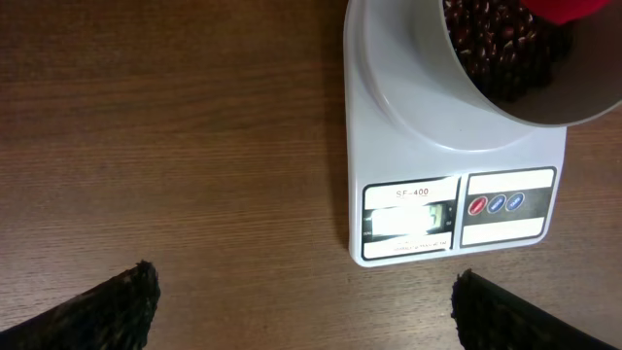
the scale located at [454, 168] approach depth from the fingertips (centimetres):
11.8
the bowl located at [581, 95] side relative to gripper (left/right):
right
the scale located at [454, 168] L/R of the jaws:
right
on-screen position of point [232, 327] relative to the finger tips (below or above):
below
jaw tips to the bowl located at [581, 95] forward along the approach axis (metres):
0.092
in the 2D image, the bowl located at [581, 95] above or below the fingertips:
above
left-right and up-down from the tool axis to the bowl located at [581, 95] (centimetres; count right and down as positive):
(13.9, -3.9)
